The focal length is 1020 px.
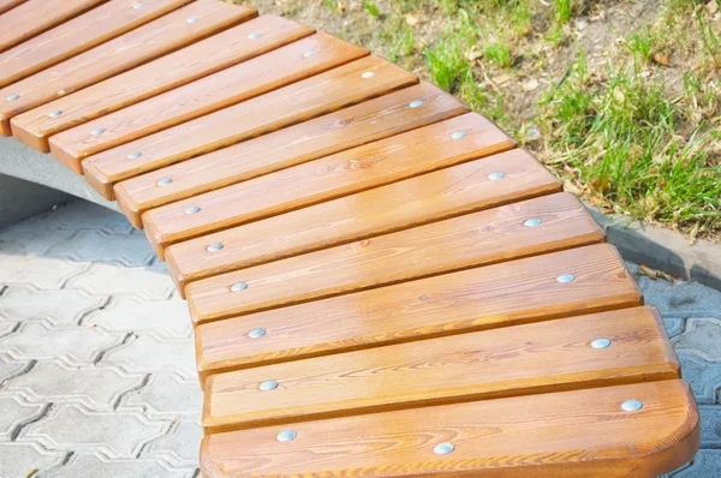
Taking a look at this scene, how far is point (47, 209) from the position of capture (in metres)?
4.84

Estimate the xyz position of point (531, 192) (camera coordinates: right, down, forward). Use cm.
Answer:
(43, -12, 260)

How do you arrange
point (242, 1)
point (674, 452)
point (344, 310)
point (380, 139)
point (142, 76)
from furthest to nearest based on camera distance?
point (242, 1) > point (142, 76) > point (380, 139) > point (344, 310) > point (674, 452)

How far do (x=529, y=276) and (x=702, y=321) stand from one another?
134cm

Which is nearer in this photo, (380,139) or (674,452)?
(674,452)

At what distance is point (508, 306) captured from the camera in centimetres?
221

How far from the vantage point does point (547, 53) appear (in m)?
4.28

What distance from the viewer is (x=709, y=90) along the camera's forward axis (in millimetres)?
3842

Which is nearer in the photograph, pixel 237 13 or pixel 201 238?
pixel 201 238

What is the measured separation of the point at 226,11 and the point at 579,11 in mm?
1541

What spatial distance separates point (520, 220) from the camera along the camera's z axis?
2.51 meters

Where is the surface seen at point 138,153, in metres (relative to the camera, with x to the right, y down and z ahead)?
(-0.67, -0.26, 3.09)

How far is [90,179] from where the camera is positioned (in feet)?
10.2

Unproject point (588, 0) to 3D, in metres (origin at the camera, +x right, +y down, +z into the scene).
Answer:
(0.97, -1.02, 4.36)

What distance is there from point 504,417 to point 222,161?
137cm

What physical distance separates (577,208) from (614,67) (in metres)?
1.76

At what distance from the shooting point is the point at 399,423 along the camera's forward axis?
1956 mm

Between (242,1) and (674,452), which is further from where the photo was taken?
(242,1)

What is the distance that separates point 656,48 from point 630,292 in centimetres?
214

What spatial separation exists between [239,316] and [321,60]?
1.29 m

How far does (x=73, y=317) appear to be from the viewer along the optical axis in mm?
3967

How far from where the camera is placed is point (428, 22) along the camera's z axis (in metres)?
4.61

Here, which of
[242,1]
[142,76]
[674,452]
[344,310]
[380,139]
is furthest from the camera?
[242,1]
